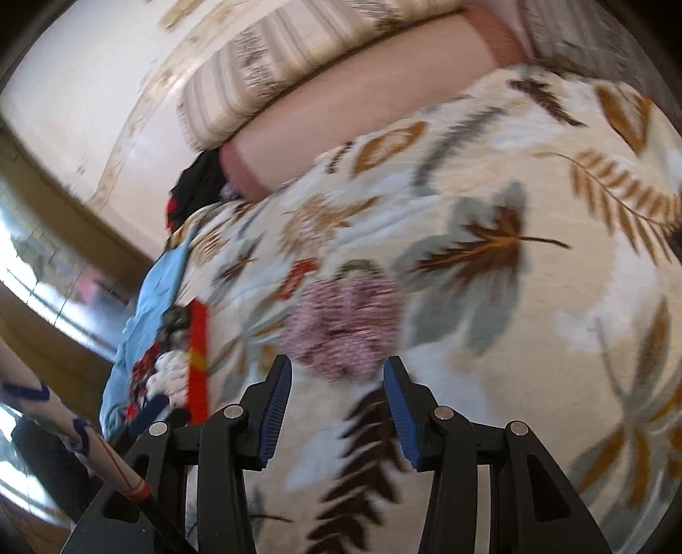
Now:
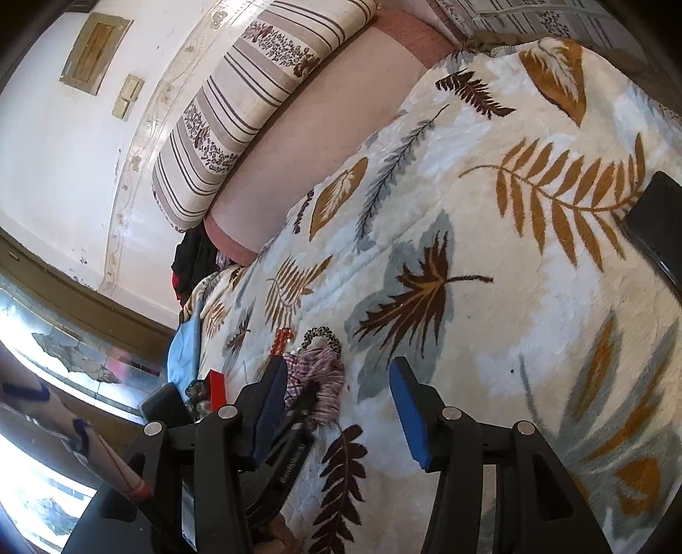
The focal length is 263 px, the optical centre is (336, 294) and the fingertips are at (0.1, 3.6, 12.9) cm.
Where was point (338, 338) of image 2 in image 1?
[385, 274]
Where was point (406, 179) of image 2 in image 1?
[475, 146]
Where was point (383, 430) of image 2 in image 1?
[445, 381]
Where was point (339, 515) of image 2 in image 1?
[363, 491]
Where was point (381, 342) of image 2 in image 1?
[442, 284]
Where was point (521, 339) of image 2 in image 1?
[597, 304]
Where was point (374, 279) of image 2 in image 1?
[434, 224]
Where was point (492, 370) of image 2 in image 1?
[570, 327]
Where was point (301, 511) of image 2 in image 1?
[301, 482]
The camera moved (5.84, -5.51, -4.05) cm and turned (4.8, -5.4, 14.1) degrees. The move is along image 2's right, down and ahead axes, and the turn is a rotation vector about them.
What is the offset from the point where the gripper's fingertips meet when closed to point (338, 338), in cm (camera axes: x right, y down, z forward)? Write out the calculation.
In image 1: (385, 274)
Lens distortion: small
With the camera's turn undone = (385, 274) rotated by (-4.8, 5.4, -14.1) degrees = (407, 281)
Shift in x = 407 - 338 = 69 px
Pixels from centre = 407 - 336 = 71 px
Depth = (focal length * move right - pixels from centre * move ahead) / shift = (263 * 5.84 - 71 * (-4.05)) / 69 = (1535.92 - (-287.55)) / 69 = 1823.47 / 69 = 26.4 cm
Right of the camera = (x - centre x) * depth / focal length = (338 - 336) * 26.4 / 263 = 0.2 cm
Down from the camera = (y - centre y) * depth / focal length = (338 - 294) * 26.4 / 263 = 4.4 cm
Offset = (right, down, depth) - fingertips = (0.2, 4.4, 26.4) - (0.1, 3.6, 12.9) = (0.1, 0.8, 13.5) cm
Is that point where the fingertips would close? no
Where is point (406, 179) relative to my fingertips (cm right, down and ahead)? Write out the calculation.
In image 1: (475, 146)
Lens distortion: too large to triangulate
Estimated depth ≈ 28.3 cm
Right of the camera ≈ 8.4 cm
Down from the camera ≈ -13.7 cm
Offset = (right, down, depth) - fingertips = (8.4, -13.7, 28.3) - (0.1, 3.6, 12.9) = (8.3, -17.3, 15.4) cm
Is that point where the fingertips would close? no
